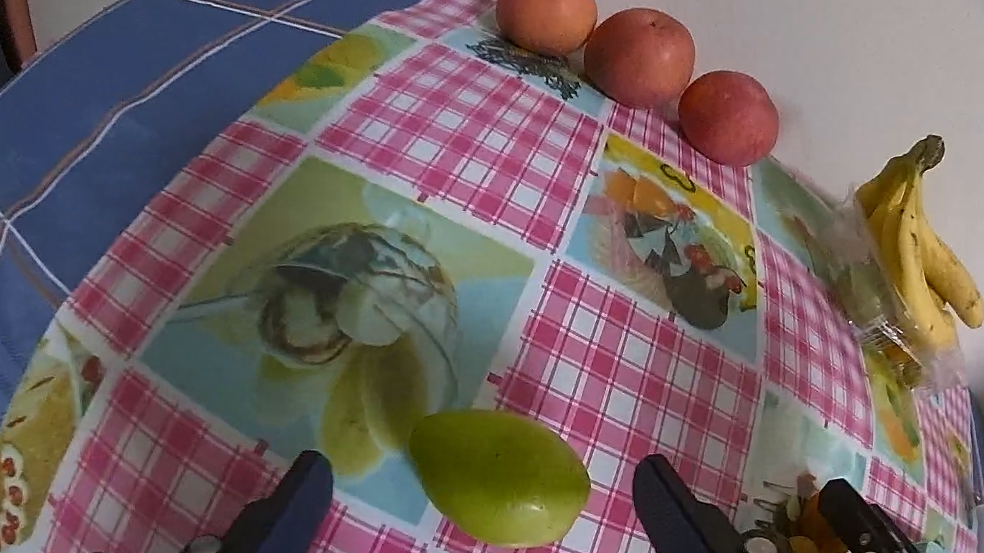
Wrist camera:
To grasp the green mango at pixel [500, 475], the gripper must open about 4 cm.
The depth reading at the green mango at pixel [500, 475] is 11 cm.
